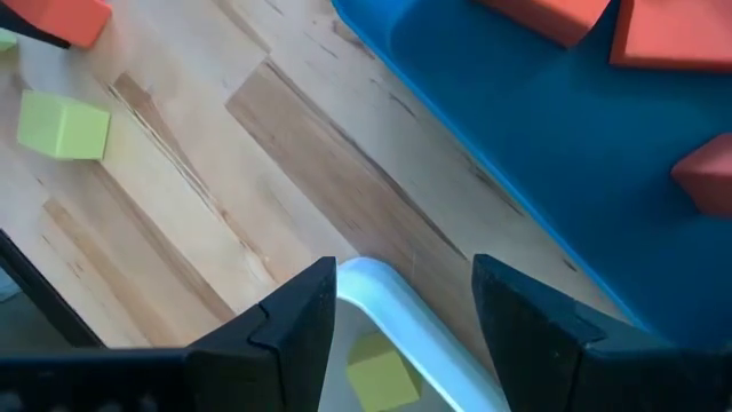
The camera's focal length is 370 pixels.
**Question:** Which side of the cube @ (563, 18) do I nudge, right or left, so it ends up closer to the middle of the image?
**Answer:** right

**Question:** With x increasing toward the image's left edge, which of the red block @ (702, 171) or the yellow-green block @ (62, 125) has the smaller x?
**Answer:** the red block

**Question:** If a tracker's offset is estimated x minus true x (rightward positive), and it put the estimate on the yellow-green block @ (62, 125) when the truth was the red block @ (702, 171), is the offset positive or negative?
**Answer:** negative

